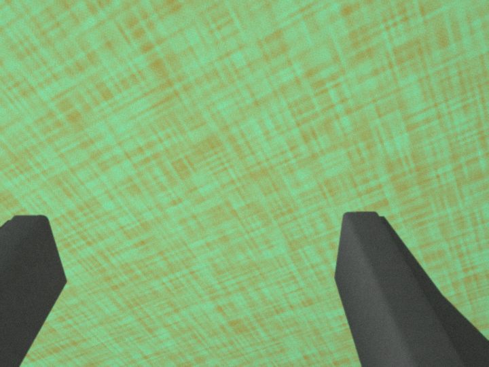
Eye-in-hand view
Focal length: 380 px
(1) From the tips of the fingers, how far forward along the approach axis is the point at (180,359), in inches? Leave out the unit.
Solution: 7.6
(2) What's the left-right and up-down distance between where the gripper is pointing and the point at (428,65), in inches? Leave out the unit. Count right and down as positive.
Solution: [5.2, -0.1]
(3) up or down in the cam view to aim at the point at (180,359)
Solution: down
(4) What is the forward (approach-axis) distance from the jaw tips to the point at (242,126), in inches? Leave out the unit.
Solution: 7.5
